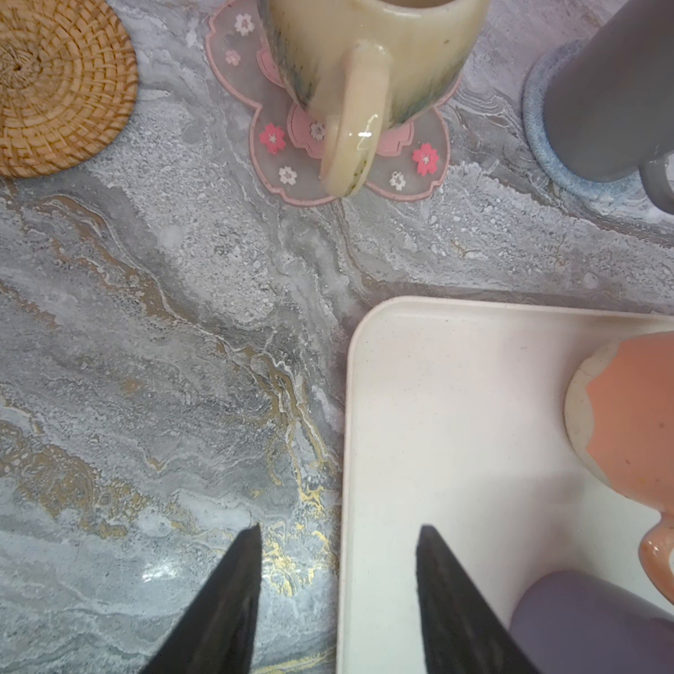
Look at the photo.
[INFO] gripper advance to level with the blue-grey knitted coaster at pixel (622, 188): 20.2 cm
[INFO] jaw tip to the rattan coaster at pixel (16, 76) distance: 25.4 cm
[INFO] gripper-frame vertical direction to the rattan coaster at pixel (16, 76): Up
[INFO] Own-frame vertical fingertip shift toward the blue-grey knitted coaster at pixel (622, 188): Up
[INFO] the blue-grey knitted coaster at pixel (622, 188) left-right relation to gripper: Right
